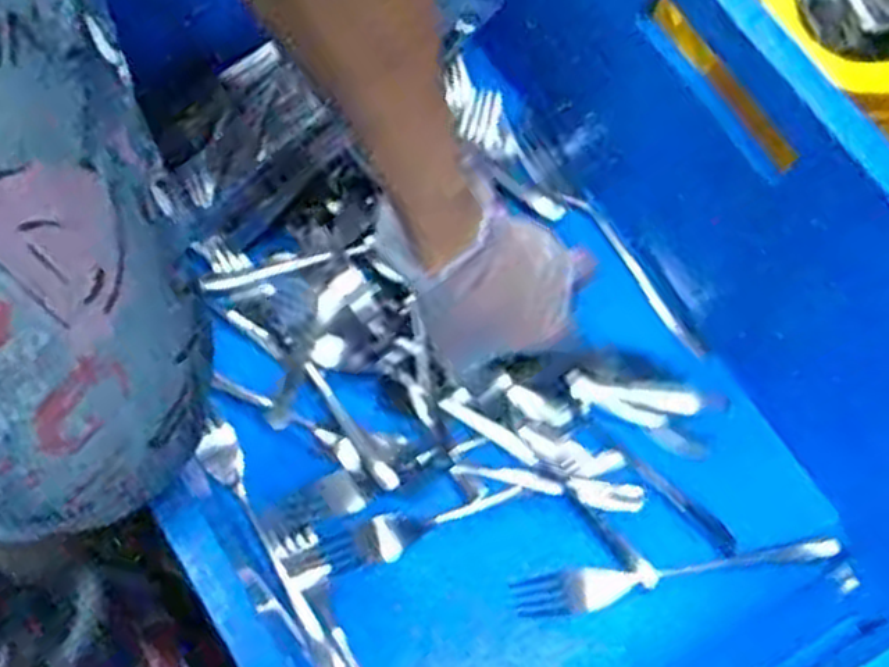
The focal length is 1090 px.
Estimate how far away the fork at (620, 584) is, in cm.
65.6
